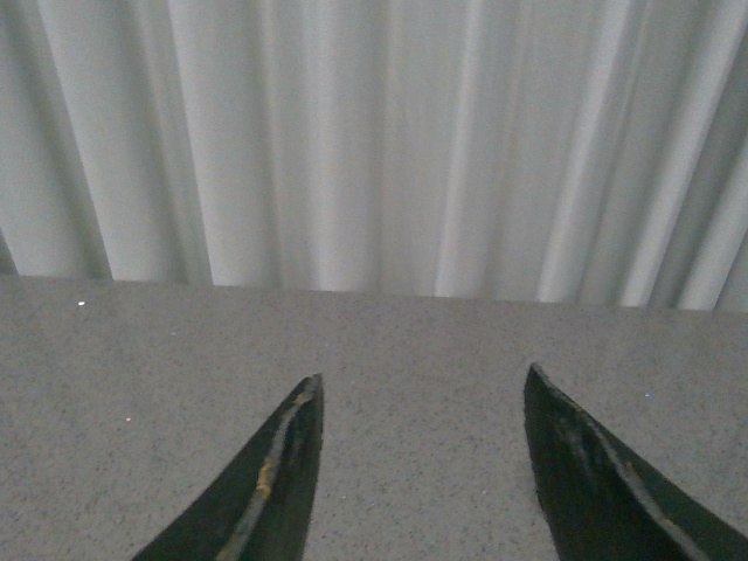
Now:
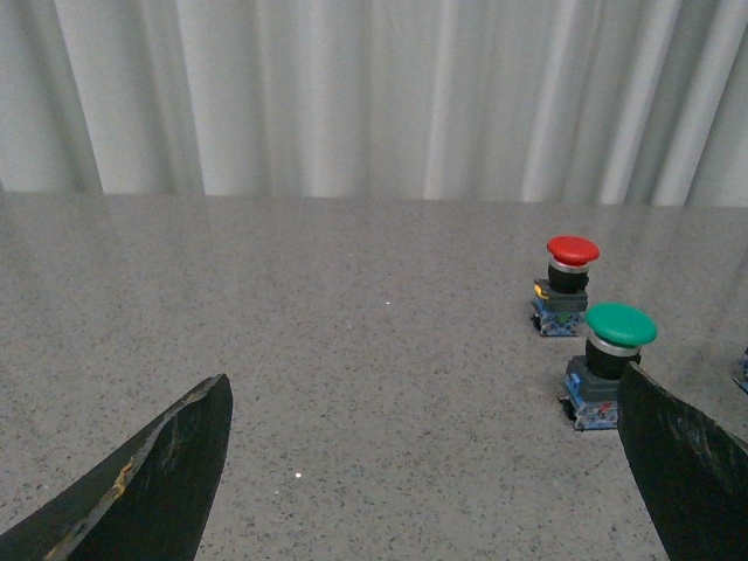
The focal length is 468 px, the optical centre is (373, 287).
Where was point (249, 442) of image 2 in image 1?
out of view
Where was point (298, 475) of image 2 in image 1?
out of view
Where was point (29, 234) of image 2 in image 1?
[34, 335]
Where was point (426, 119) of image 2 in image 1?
[439, 218]
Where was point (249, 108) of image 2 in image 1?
[259, 201]
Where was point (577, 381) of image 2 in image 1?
out of view
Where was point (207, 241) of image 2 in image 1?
[208, 351]
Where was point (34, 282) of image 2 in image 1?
[29, 407]
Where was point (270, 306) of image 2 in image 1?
hidden
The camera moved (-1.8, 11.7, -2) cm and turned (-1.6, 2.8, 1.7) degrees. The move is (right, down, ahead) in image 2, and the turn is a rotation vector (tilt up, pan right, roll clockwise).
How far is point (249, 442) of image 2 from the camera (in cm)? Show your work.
Same point in image 1: out of view, so can't triangulate
Estimated depth ≈ 27.8 cm
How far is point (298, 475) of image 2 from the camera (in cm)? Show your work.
Same point in image 1: out of view, so can't triangulate
Estimated depth ≈ 25.9 cm
